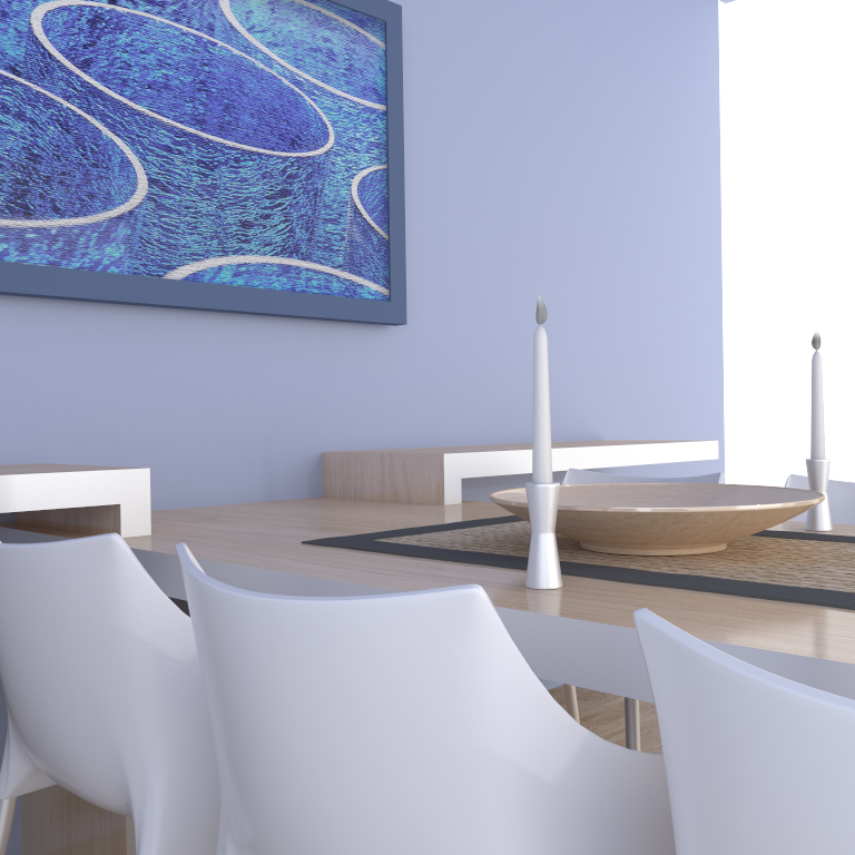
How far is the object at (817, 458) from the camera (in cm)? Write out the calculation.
Opposite edges: (819, 334), (819, 530)
Real size ≈ 34.1 cm
Apparent size = 530 − 334 = 196 px
Focal length ≈ 990 px
Distance from the camera = focal length × real size ÷ apparent size = 990 × 34.1 ÷ 196 = 172.2 cm
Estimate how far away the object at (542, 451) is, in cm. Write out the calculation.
Opposite edges: (540, 297), (538, 589)
Real size ≈ 34.8 cm
Apparent size = √((540 − 538)² + (589 − 297)²) = 292 px
Distance from the camera = focal length × real size ÷ apparent size = 990 × 34.8 ÷ 292 = 118.0 cm
